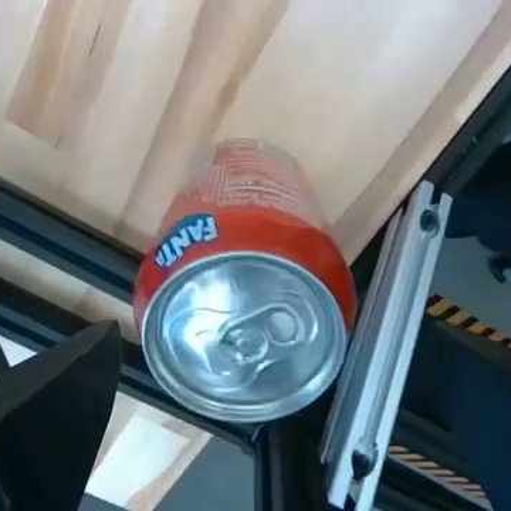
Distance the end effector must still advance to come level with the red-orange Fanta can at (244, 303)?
1.5 cm
